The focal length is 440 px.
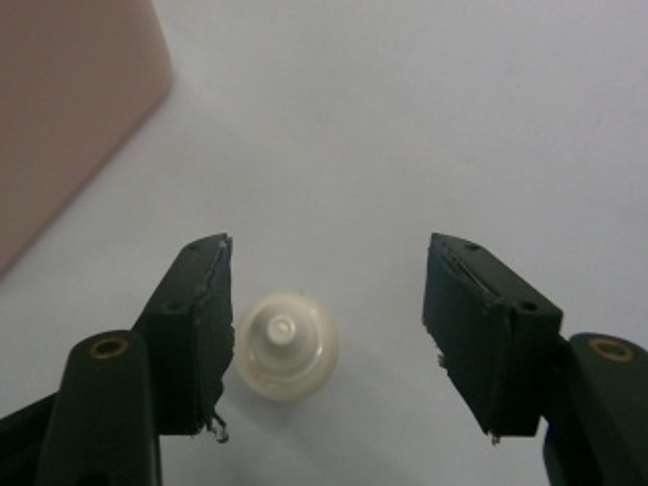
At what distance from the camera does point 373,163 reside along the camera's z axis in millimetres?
200

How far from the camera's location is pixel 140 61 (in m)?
0.174

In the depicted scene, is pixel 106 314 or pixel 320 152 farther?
pixel 320 152

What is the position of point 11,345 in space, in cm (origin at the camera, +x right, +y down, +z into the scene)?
(-12.5, 4.1, 16.5)

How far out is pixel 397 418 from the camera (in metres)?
0.168

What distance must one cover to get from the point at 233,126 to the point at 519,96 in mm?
136

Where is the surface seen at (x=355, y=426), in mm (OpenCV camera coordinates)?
(11, 69, 166)

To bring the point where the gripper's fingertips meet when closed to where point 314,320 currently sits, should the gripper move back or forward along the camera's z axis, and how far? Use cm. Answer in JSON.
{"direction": "forward", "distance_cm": 6.2}

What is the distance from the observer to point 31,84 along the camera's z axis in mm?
135

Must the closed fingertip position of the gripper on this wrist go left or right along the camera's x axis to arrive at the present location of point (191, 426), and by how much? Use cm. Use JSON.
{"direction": "left", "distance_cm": 2.2}

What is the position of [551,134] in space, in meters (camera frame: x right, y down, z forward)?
(0.104, -0.050, 0.210)

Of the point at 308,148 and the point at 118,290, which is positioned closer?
the point at 118,290

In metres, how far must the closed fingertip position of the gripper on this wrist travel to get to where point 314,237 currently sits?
0.075

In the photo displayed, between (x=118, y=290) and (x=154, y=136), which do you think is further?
(x=154, y=136)

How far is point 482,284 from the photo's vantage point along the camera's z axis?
0.262 feet

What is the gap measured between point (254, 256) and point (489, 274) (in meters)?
0.117

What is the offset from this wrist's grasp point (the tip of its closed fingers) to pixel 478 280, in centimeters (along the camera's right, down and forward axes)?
(2.8, 0.0, -3.1)

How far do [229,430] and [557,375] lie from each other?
12.7cm

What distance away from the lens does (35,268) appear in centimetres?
17.5

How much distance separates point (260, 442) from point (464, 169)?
0.470 ft

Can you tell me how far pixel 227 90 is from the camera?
207 millimetres

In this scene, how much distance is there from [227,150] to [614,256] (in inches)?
6.78

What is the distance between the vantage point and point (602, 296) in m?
0.188

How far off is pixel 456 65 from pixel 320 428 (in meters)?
0.177

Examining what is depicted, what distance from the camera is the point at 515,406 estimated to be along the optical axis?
0.073 meters
